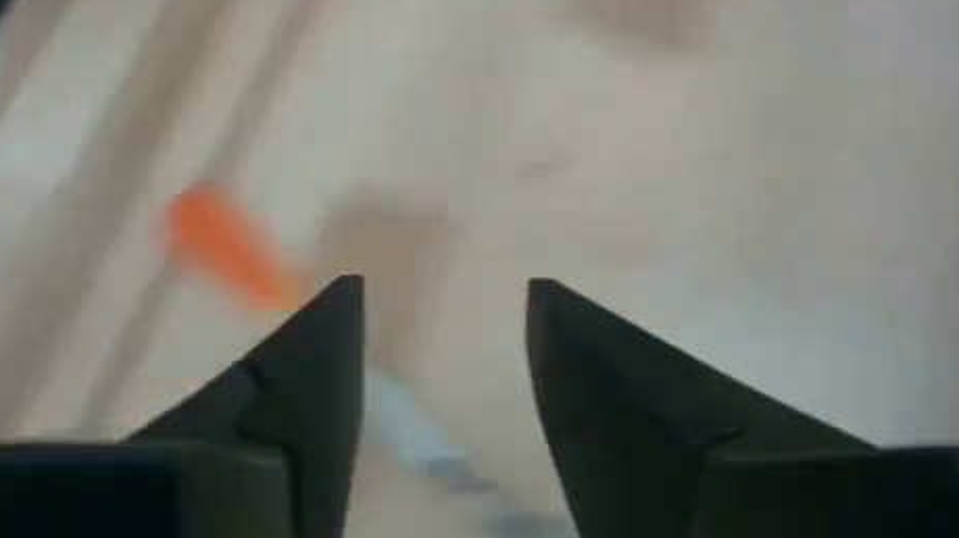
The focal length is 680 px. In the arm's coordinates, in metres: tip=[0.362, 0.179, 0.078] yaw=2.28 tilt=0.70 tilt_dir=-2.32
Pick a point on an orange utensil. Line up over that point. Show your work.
Orange utensil: at (211, 238)
Where the gripper would land: (448, 357)
Error right in the image ≈ -0.072 m
Error up in the image ≈ 0.037 m
Image right, in the arm's axes = (cos(yaw), sin(yaw)) = (cos(2.28), sin(2.28)) = (-0.651, 0.759)
Image up, in the arm's axes = (-sin(yaw), cos(yaw)) = (-0.759, -0.651)
Move = error right × image right + error up × image up = -0.072 × (-0.651, 0.759) + 0.037 × (-0.759, -0.651) = (0.019, -0.079) m
Goal = tip + move = (0.362, 0.179) + (0.019, -0.079) = (0.381, 0.100) m
Distance to move = √(0.019² + (-0.079)²) = 0.081 m
Lined up before the move (within 0.02 m)? 0.081 ≥ 0.02, so no
